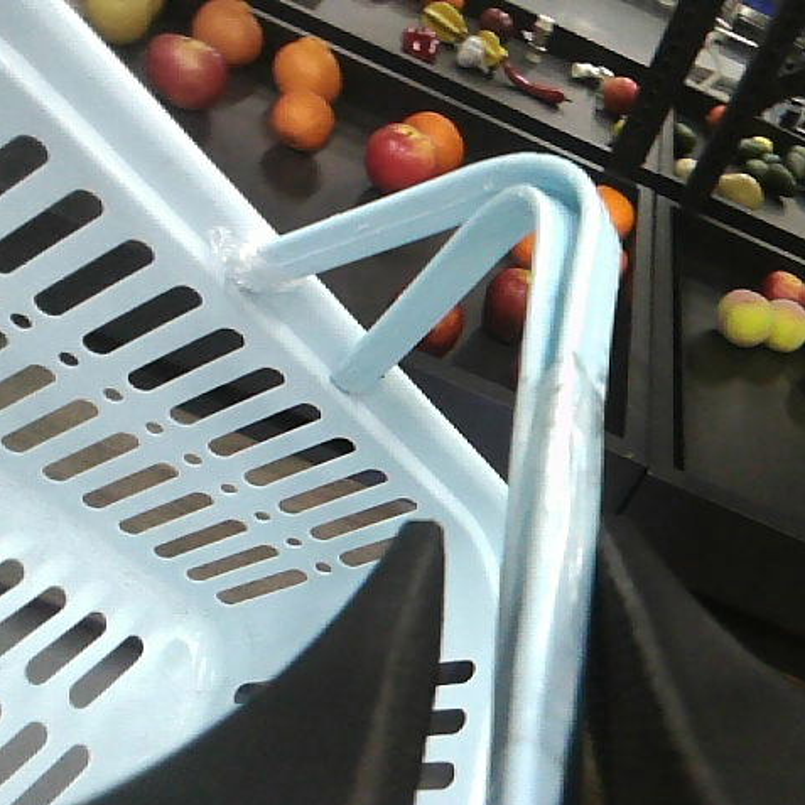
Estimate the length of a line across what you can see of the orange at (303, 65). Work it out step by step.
True span ~ 9.0 cm
Opposite edges: (274, 59), (340, 73)
Span in pixels = sqrt((340 - 274)**2 + (73 - 59)**2) = 67 px
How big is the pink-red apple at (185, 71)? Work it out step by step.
True span ~ 8.1 cm
Opposite edges: (177, 105), (193, 39)
Span in pixels = sqrt((193 - 177)**2 + (105 - 39)**2) = 68 px
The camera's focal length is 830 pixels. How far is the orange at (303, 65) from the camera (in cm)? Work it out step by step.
Depth = focal length * true span / span in pixels = 830 * 9.0 / 67 = 111.5 cm
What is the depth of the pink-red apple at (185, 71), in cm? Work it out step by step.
Depth = focal length * true span / span in pixels = 830 * 8.1 / 68 = 98.9 cm
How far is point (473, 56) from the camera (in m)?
1.627
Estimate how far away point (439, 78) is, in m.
1.356
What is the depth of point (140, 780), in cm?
7.0
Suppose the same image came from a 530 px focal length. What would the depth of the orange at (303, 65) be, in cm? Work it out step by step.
Depth = focal length * true span / span in pixels = 530 * 9.0 / 67 = 71.2 cm
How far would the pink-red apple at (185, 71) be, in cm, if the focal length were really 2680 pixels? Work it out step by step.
Depth = focal length * true span / span in pixels = 2680 * 8.1 / 68 = 319.2 cm
